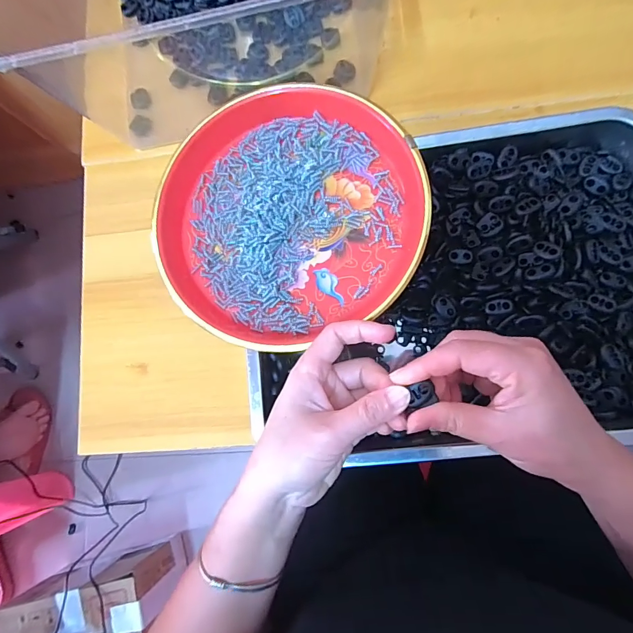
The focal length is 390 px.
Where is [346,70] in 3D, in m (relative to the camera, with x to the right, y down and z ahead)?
(0.032, -0.258, 0.407)

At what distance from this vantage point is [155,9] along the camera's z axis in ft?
1.511

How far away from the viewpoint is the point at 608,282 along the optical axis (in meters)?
0.323

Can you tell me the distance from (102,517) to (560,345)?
0.973 m

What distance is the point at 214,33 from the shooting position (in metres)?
0.435

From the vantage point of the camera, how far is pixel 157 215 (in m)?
0.336

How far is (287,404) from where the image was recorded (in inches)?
9.72

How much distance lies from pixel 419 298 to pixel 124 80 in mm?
417

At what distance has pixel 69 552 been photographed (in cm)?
88.3

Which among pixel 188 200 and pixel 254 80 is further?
pixel 254 80

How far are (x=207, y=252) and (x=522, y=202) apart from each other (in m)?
0.270

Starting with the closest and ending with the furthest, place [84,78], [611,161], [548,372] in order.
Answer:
[548,372] → [611,161] → [84,78]

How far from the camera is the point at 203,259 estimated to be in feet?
1.127

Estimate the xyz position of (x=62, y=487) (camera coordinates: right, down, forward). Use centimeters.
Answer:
(-56.5, 37.9, 86.4)

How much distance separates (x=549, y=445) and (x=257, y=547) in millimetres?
184

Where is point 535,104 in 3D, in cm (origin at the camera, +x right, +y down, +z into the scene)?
(21.5, -20.8, 38.1)

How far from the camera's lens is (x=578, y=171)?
1.124ft

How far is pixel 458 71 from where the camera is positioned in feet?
1.335

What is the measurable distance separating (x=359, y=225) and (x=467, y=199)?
0.323ft

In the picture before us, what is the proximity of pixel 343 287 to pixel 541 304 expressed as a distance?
0.520ft

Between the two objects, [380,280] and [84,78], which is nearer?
[380,280]

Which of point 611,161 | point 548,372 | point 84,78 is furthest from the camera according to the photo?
point 84,78
